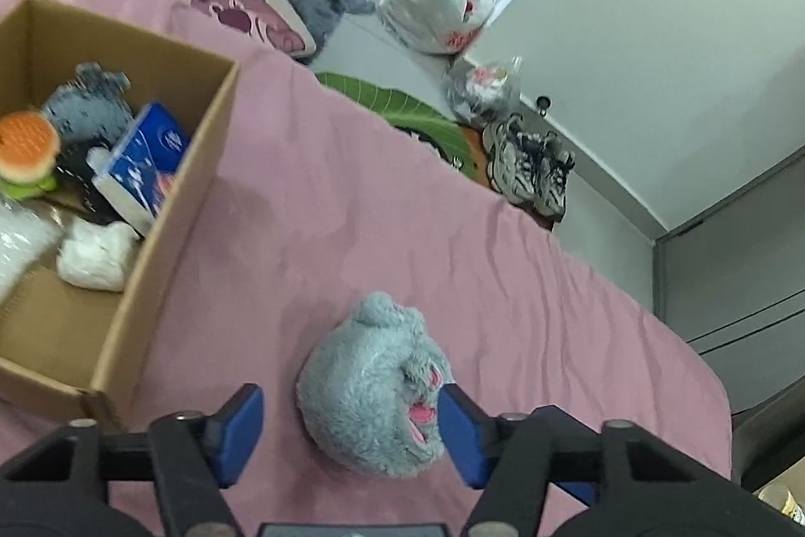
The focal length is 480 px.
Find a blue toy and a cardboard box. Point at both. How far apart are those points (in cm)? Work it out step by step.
Blue toy: at (369, 383), depth ~ 22.4 cm
Cardboard box: at (63, 351), depth ~ 21.2 cm
Difference in the image plane ~ 15.5 cm
Depth difference = 22.4 - 21.2 = 1.2 cm
Distance = sqrt(difference in the image plane**2 + depth difference**2) = sqrt(15.5**2 + 1.2**2) = 15.5 cm
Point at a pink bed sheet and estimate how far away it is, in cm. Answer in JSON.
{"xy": [323, 207], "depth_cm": 32.0}
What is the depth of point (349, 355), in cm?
23.4
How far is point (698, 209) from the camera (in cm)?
118.6
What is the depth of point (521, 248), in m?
0.38
